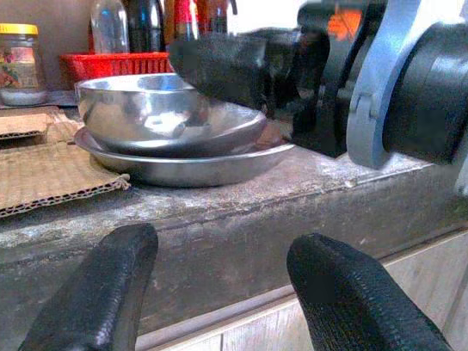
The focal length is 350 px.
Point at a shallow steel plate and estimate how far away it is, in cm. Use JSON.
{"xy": [181, 166], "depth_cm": 20.7}
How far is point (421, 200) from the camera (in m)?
0.30
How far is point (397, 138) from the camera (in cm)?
12.0
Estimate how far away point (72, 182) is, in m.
0.23
